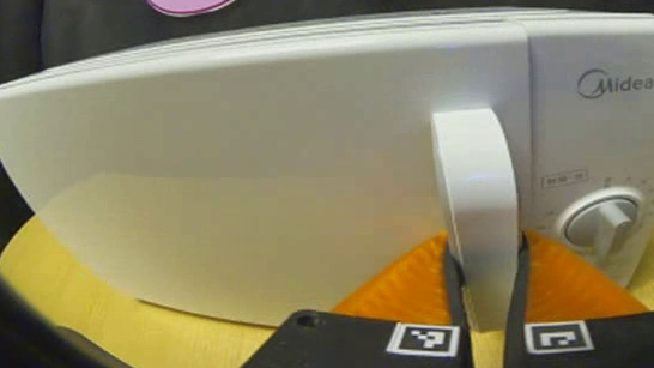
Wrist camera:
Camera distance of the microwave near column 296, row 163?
14.3 cm
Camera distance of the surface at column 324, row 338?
8.5 cm
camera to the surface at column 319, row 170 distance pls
14.3 cm
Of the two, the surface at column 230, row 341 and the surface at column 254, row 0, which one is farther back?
the surface at column 254, row 0
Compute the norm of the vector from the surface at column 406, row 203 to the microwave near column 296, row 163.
4.4 cm
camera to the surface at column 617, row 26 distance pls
9.1 cm
